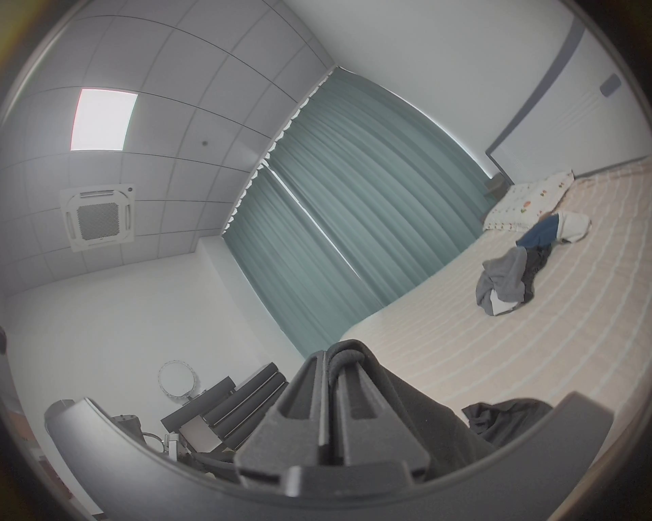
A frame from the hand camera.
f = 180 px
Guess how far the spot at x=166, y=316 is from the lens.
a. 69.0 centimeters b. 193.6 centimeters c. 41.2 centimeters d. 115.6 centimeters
b.
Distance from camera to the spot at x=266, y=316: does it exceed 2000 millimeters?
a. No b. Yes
b.
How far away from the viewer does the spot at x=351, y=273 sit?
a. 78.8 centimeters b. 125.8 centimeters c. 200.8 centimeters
c.
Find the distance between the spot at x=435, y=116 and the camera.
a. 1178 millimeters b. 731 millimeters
a.
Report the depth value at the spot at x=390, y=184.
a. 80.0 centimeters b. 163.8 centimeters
b.
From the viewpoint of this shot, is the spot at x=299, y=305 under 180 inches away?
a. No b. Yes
b.
